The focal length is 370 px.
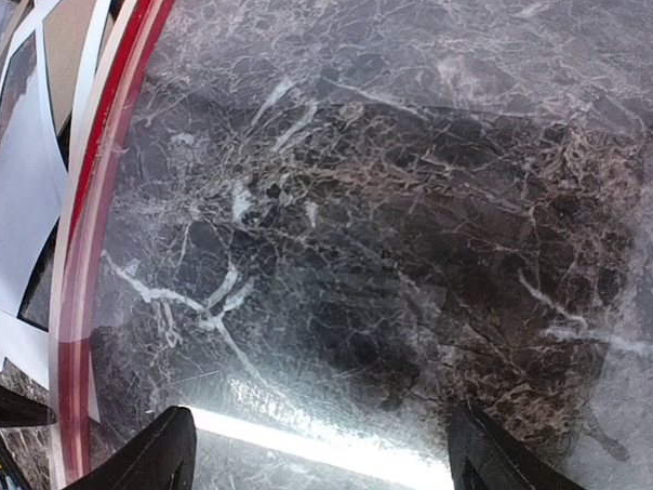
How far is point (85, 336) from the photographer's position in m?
0.183

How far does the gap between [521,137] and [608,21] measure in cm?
5.5

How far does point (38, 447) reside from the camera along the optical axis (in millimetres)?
250

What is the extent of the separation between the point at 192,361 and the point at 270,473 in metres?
0.058

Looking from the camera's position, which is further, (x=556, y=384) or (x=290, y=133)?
(x=290, y=133)

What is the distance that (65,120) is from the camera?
20.0 centimetres

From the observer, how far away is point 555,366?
90mm

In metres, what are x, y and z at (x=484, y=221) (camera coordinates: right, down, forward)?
(0.046, -0.007, 0.100)

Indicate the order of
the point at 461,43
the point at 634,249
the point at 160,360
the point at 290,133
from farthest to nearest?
the point at 160,360 > the point at 290,133 > the point at 461,43 > the point at 634,249

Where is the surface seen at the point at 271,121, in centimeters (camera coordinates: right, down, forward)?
(-2.0, -4.6, 13.2)

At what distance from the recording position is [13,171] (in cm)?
25.4

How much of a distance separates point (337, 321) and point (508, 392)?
5.9 cm

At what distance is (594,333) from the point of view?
8.5 cm

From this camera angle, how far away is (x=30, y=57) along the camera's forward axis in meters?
0.263

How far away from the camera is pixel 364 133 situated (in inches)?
4.58

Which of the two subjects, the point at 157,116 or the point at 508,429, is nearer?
the point at 508,429

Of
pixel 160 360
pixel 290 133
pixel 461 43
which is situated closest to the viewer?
pixel 461 43

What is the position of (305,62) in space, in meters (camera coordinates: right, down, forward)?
(-0.008, -0.068, 0.126)

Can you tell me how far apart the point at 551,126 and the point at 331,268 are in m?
0.083

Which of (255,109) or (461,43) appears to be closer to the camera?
(461,43)

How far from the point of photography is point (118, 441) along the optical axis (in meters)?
0.178

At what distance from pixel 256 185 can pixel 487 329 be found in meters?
0.093

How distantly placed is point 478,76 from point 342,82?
4.6 centimetres
